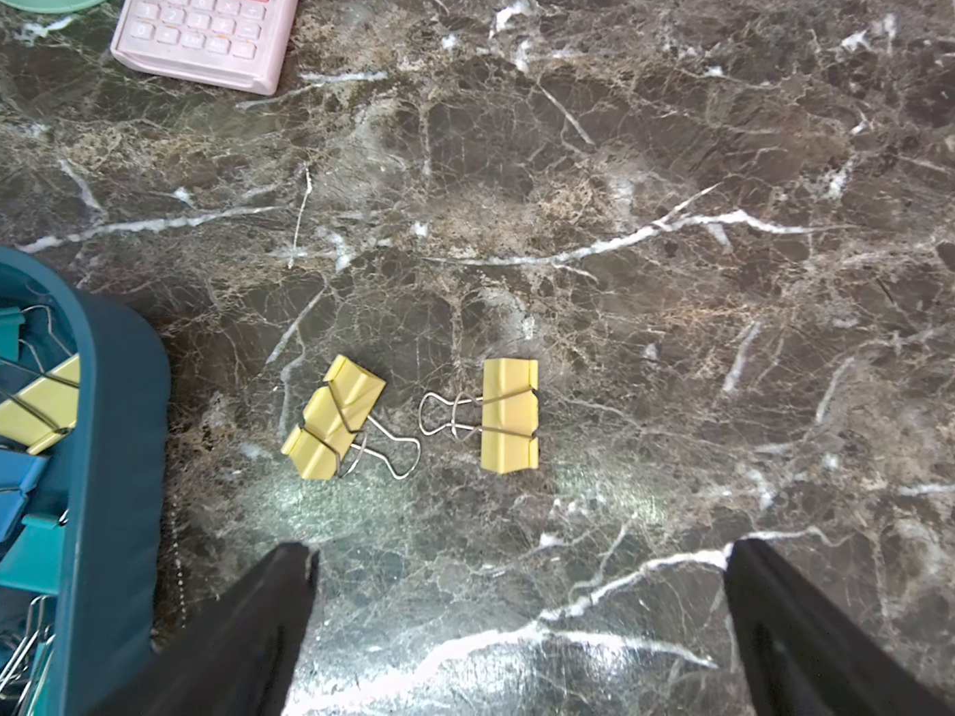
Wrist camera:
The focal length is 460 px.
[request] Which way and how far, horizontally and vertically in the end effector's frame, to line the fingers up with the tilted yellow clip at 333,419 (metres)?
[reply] 0.085 m to the left / 0.049 m down
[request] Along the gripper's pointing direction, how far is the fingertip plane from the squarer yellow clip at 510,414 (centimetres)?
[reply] Roughly 11.3 cm
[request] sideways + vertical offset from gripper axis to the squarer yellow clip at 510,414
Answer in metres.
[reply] 0.004 m to the left / 0.053 m down
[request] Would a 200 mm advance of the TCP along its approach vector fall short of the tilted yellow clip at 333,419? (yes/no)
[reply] No
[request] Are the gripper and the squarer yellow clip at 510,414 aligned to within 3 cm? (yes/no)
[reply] No
